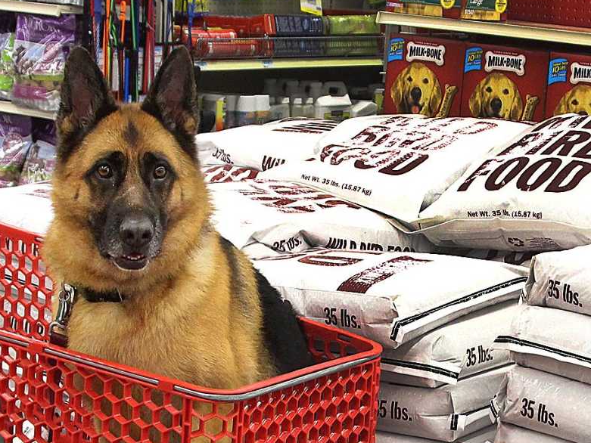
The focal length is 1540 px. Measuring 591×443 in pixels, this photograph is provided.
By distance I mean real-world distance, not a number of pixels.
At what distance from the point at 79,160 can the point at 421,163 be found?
1.02 meters

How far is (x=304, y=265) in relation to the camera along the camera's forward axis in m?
2.94

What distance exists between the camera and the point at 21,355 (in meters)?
2.47

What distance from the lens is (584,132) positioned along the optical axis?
3.28m

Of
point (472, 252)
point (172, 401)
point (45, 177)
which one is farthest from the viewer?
point (45, 177)

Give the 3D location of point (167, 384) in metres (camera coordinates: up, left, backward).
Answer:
(-0.24, 0.19, -2.29)

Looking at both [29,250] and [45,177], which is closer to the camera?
[29,250]

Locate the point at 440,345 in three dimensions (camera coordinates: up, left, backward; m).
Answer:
(-0.22, -0.26, -2.74)

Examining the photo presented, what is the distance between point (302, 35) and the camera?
6893mm

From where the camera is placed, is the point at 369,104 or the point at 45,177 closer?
the point at 369,104

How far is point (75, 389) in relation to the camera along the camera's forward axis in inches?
94.6

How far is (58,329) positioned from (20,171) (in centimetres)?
385

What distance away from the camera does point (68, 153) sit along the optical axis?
8.61 ft

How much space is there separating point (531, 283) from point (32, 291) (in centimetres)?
101

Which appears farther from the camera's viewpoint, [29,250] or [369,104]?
[369,104]

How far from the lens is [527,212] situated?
308cm

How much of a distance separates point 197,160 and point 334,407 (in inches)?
19.2

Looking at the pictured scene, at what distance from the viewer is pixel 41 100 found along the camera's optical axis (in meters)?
6.23

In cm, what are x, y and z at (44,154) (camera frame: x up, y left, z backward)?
(26, 100, -633)

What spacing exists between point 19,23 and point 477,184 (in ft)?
11.8

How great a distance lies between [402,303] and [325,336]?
6.8 inches

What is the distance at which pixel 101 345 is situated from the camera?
2560mm

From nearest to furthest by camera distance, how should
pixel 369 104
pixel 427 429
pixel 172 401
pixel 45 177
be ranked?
pixel 172 401 → pixel 427 429 → pixel 369 104 → pixel 45 177
